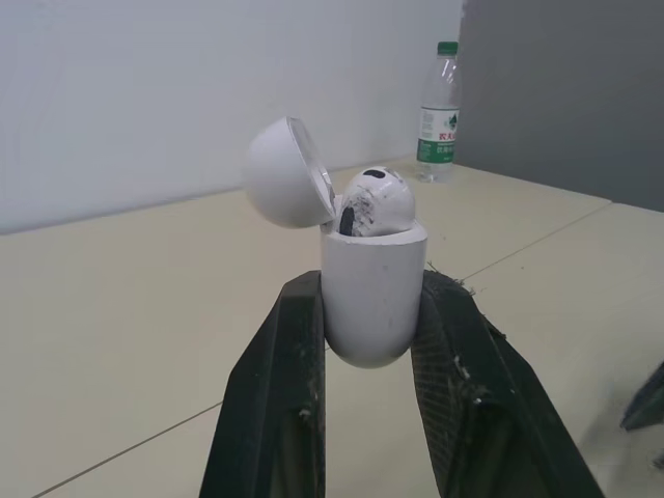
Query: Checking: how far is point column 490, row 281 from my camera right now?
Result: 39.3 cm
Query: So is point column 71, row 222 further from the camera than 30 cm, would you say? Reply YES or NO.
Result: YES
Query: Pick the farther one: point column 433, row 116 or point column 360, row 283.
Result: Point column 433, row 116
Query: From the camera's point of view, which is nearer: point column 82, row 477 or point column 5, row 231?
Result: Point column 82, row 477
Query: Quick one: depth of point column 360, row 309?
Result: 7.7 cm
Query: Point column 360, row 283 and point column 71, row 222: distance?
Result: 57.9 cm
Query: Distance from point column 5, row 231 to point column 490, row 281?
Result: 56.3 cm
